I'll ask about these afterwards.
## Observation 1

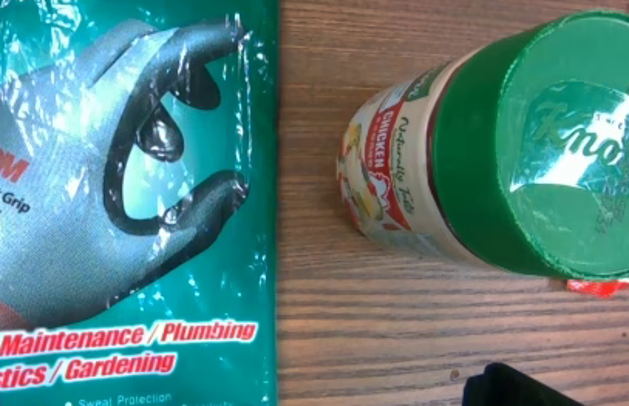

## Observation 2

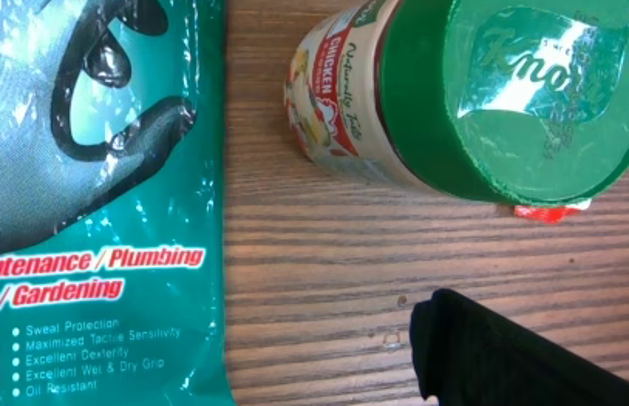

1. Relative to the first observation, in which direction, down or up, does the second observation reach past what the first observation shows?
down
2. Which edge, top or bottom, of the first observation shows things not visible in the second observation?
top
